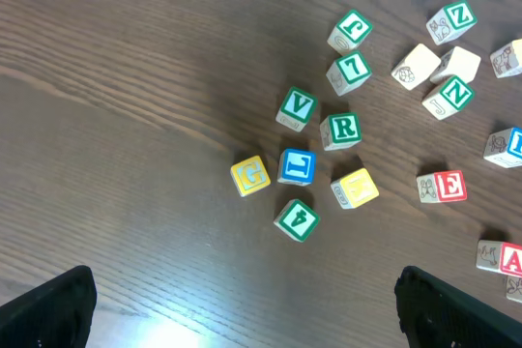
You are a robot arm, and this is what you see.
Along the gripper's axis, how far is the cube at (512, 145) ahead of the jaws? Answer in a sentence. The cube at (512, 145) is 227 mm ahead.
Along the gripper's axis, how far is the plain yellow block at (250, 175) ahead of the jaws? Answer in a sentence. The plain yellow block at (250, 175) is 198 mm ahead.
The gripper needs to line up with the cube at (512, 145); what side-to-side move does that take? Tell me briefly. Estimate: 275 mm right.
Work out how far left or right the plain yellow block at (250, 175) is from the claw. Tell me briefly. 8 mm right, more or less.
